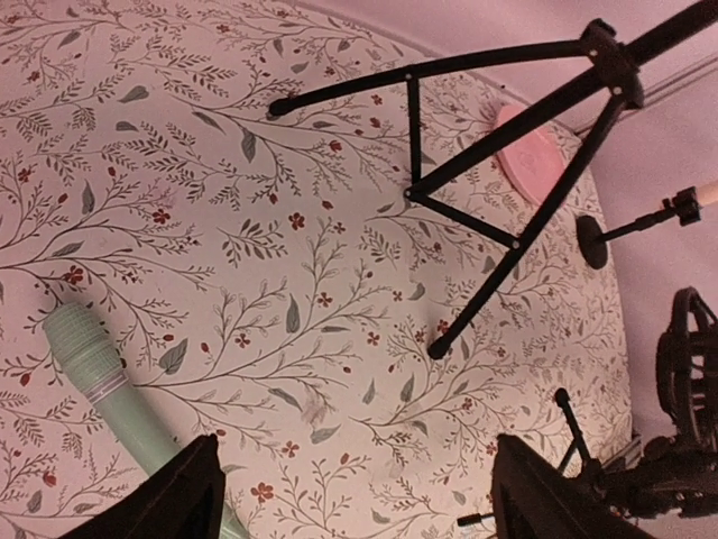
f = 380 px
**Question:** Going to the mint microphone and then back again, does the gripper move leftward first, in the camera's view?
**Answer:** Yes

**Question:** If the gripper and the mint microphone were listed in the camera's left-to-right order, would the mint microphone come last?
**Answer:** No

